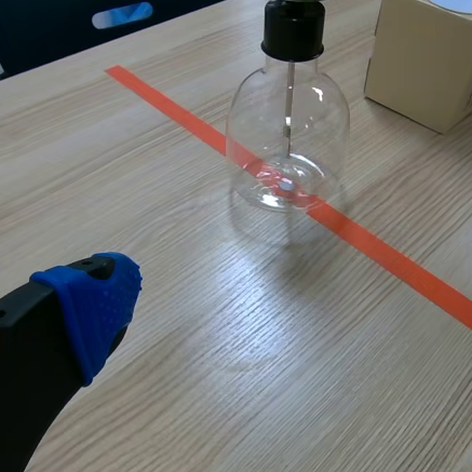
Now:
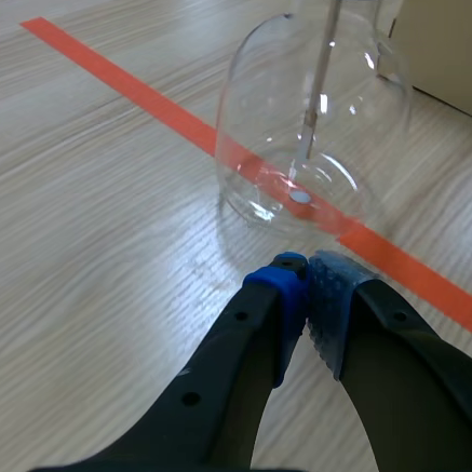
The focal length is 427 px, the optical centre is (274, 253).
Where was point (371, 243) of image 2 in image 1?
[331, 216]
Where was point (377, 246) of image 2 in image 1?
[335, 218]
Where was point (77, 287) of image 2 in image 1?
[137, 238]
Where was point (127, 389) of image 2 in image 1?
[163, 294]
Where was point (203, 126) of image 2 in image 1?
[225, 139]
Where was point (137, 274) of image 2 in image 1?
[174, 232]
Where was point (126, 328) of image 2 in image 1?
[165, 262]
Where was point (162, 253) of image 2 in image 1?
[190, 219]
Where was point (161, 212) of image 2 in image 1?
[192, 194]
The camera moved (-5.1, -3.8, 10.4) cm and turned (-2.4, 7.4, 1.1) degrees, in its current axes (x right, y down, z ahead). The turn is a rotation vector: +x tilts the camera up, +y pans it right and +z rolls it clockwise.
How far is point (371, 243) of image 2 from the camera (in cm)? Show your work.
In image 1: (331, 216)
Lens distortion: small
With the camera's turn undone = (331, 216) rotated by (2.4, -7.4, -1.1) degrees = (275, 198)
Parallax in x = 275 - 371 = -96 px
Pixels from centre = 275 - 274 = 1 px
Depth = (focal length · move right - pixels from centre · move ahead) / parallax = (427 · (-5.1) - 1 · 10.4) / (-96) = (-2177.7 - 10.4) / (-96) = -2188.1 / (-96) = 22.8 cm
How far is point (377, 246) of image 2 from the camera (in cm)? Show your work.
In image 1: (335, 218)
Lens distortion: small
With the camera's turn undone = (335, 218) rotated by (2.4, -7.4, -1.1) degrees = (279, 200)
Parallax in x = 279 - 377 = -98 px
Pixels from centre = 279 - 274 = 5 px
Depth = (focal length · move right - pixels from centre · move ahead) / parallax = (427 · (-5.1) - 5 · 10.4) / (-98) = (-2177.7 - 52) / (-98) = -2229.7 / (-98) = 22.8 cm
